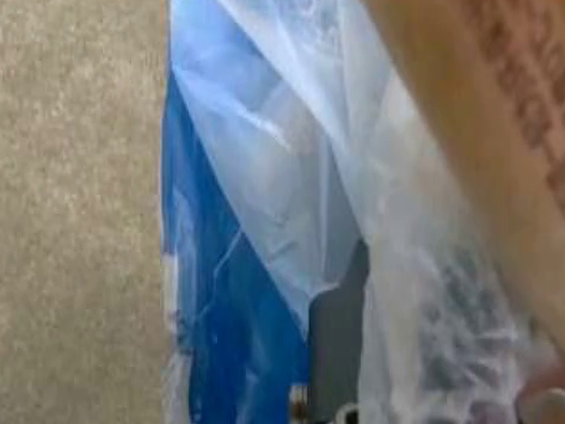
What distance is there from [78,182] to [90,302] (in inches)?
3.00

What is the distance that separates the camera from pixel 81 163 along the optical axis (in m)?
0.48

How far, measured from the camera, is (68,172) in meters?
0.48

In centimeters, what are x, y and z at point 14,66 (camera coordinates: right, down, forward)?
(-21.5, -8.7, 49.9)

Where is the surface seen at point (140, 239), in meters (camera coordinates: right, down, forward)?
(-0.113, 0.017, 0.480)

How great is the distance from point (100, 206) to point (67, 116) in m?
0.07

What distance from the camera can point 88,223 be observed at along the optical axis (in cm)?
46.8

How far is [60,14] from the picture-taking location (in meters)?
0.54

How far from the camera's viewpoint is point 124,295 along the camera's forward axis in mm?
460

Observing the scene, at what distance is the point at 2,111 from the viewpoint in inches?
18.84

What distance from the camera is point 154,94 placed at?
543mm

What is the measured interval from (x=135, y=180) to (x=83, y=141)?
0.154ft

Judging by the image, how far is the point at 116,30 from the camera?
0.55 meters

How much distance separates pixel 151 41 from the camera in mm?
565

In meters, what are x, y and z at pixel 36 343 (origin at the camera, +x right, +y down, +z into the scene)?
(-0.174, 0.071, 0.424)

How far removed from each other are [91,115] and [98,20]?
3.16 inches
